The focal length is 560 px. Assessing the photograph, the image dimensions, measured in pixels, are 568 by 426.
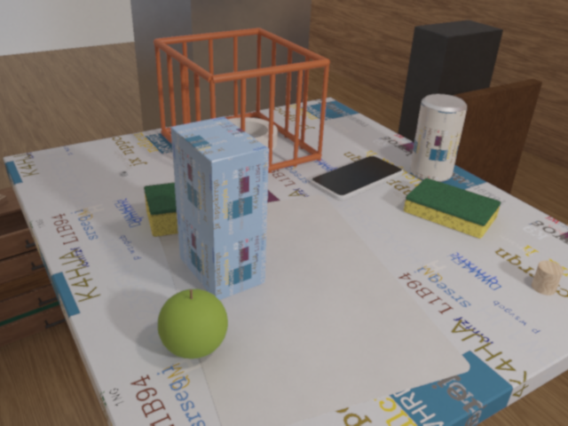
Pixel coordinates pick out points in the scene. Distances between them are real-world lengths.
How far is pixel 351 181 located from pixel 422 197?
11.8 cm

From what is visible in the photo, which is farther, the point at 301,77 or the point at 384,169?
the point at 384,169

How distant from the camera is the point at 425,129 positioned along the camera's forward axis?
832mm

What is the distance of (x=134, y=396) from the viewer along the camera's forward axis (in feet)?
1.628

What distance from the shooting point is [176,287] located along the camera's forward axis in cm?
62.6

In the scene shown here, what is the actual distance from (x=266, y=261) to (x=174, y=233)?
130 mm

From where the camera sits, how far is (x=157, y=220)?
695mm

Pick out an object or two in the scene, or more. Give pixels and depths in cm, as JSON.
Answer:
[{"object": "can", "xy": [437, 137], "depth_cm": 82.5}, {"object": "box", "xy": [221, 204], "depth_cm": 54.9}, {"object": "cylinder", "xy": [547, 278], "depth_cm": 63.0}, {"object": "sponge", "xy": [452, 207], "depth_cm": 75.2}]

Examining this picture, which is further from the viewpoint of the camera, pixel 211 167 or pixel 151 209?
pixel 151 209

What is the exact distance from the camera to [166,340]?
0.509 metres

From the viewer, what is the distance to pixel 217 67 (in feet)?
6.730

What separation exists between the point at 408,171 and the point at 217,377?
0.510 meters

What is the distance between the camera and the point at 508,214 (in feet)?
2.604

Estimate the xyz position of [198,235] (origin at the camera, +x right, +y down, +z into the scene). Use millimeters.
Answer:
(-92, 24, 599)

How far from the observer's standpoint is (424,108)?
82.4 cm

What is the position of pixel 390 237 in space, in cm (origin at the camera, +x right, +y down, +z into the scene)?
(14.0, 3.2, 73.1)

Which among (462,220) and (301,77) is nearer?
(462,220)

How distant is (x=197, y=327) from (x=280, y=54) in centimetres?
181.8
